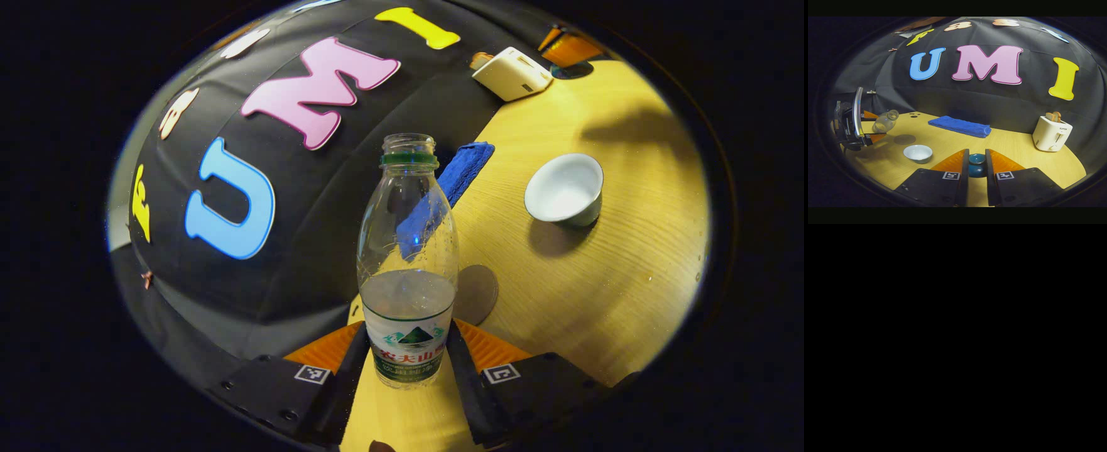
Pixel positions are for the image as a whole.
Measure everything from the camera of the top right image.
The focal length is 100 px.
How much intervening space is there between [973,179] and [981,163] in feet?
0.402

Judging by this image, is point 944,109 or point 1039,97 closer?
point 1039,97

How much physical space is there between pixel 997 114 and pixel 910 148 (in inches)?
17.69

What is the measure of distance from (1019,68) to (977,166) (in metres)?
0.484

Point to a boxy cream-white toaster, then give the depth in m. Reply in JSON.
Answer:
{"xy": [1051, 134], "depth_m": 0.205}

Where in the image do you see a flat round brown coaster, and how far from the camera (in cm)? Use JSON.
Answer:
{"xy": [905, 139], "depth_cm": 33.5}

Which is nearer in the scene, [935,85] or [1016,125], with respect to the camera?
[1016,125]

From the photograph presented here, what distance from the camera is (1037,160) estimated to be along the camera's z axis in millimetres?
189

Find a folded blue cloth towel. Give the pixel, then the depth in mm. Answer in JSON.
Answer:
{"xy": [961, 125], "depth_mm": 500}

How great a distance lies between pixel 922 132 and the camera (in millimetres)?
419

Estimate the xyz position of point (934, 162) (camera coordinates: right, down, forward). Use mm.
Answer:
(-75, 160, 225)

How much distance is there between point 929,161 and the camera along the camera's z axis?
0.748ft

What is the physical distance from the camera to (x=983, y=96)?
0.479m

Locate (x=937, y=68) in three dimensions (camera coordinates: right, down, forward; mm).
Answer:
(-147, -319, 542)

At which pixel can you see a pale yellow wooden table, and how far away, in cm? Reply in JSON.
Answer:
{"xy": [1013, 149], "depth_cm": 28.9}

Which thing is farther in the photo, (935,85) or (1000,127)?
(935,85)

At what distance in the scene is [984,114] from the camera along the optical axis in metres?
0.512

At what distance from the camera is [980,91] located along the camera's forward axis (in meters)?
0.477

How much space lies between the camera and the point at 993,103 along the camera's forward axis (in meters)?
0.466

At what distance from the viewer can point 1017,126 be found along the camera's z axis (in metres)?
0.443

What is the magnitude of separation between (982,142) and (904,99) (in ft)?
2.406

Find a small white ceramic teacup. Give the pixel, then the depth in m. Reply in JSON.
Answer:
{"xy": [918, 153], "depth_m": 0.242}
